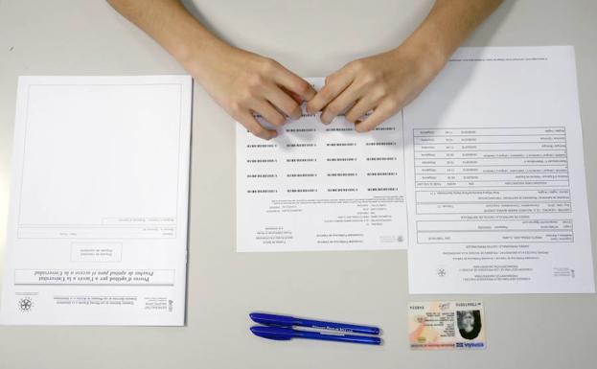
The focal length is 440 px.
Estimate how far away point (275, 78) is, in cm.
48.4
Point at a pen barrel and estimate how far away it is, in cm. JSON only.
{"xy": [337, 327], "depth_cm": 49.2}
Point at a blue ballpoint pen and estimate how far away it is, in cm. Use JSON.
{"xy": [309, 323], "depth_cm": 49.3}
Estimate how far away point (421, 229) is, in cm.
51.4
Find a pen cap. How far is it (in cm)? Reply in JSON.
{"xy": [272, 319], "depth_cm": 49.0}
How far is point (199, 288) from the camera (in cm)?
50.4
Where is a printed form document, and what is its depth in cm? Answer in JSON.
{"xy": [321, 186], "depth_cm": 51.9}
